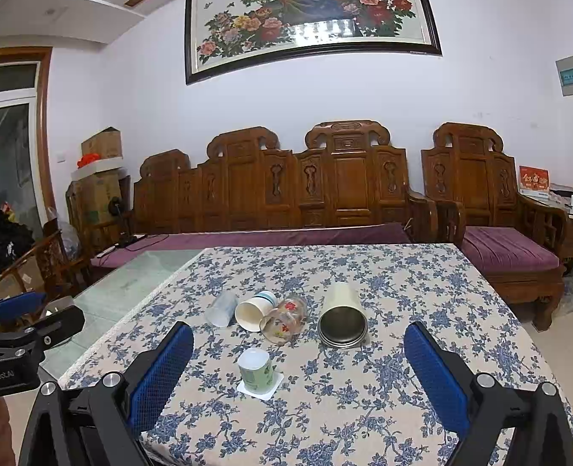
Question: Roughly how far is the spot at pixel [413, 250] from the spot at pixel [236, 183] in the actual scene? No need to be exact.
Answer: 126 centimeters.

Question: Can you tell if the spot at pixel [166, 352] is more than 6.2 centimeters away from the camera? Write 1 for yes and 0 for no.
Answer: 1

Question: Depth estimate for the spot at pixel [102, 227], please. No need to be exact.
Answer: 167 centimeters.

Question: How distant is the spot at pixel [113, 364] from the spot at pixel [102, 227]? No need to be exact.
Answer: 168 centimeters.

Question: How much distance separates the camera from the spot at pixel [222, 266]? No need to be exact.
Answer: 87 centimeters.

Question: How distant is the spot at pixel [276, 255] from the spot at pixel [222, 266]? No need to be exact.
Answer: 20 centimeters.

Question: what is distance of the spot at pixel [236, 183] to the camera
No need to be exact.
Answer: 174 centimeters.

